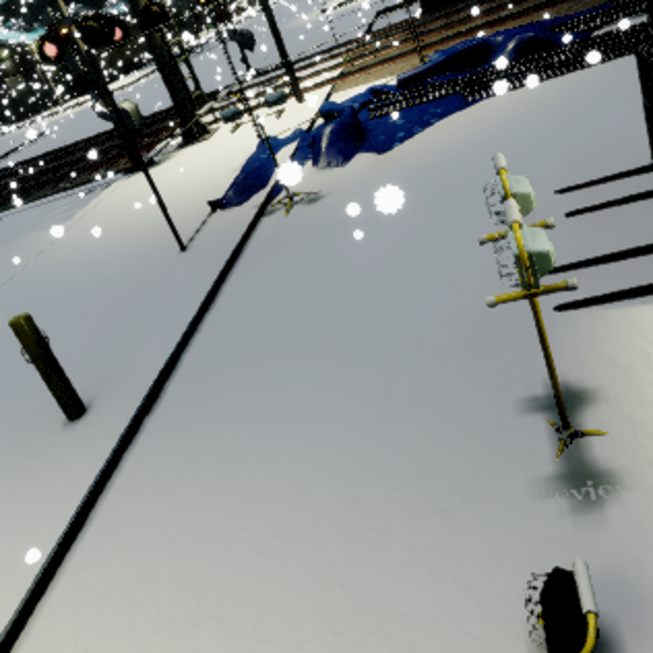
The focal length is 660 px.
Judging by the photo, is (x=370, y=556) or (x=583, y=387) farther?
(x=583, y=387)

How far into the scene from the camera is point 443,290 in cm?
646

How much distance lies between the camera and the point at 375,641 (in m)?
3.69

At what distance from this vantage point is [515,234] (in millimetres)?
3054

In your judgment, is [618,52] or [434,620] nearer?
[434,620]

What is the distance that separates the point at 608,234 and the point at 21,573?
18.6ft

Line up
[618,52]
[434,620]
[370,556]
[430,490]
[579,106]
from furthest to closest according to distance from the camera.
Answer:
[618,52], [579,106], [430,490], [370,556], [434,620]

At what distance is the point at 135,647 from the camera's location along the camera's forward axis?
417 centimetres

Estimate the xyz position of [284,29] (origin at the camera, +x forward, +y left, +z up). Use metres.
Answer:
(42.39, 2.87, 20.12)

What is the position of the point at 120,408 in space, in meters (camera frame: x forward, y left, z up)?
(6.34, 1.98, -0.74)

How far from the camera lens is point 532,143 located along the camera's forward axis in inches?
352

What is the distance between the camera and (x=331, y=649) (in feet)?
12.2

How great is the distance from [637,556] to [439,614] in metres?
1.05

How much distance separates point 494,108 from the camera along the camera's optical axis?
10867mm

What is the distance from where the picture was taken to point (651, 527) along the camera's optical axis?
370 cm

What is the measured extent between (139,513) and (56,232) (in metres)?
2.70

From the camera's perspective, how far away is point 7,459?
247 inches

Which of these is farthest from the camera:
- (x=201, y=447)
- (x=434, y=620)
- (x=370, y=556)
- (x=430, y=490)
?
(x=201, y=447)

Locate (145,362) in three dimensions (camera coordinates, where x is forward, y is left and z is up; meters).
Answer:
(6.99, 1.93, -0.34)

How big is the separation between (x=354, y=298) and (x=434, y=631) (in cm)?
381

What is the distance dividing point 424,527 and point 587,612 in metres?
1.32

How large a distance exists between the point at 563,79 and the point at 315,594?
32.2ft

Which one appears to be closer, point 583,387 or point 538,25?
point 583,387
